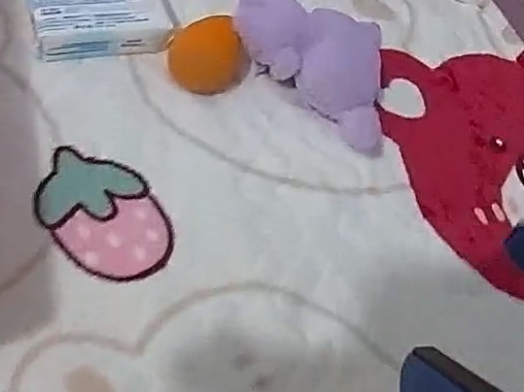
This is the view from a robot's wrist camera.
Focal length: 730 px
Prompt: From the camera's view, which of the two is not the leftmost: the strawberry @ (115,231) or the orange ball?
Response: the orange ball

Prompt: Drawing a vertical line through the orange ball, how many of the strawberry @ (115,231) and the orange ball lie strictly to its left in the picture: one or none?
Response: one

